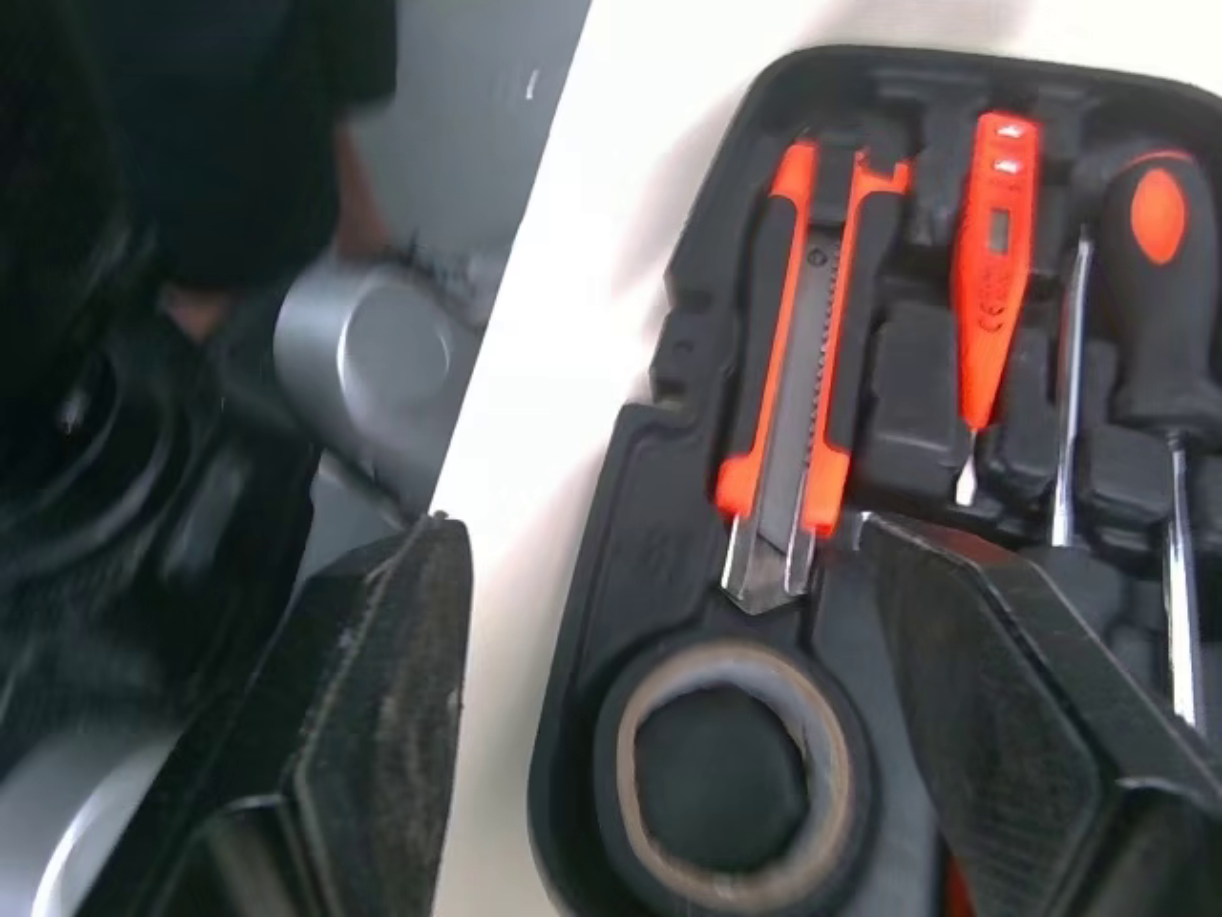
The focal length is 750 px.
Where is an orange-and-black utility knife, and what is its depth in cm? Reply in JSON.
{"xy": [829, 224], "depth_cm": 20.0}
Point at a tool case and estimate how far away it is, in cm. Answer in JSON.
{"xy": [690, 707], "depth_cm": 15.2}
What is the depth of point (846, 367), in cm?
18.1
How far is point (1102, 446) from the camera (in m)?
0.167
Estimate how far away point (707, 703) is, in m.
0.152
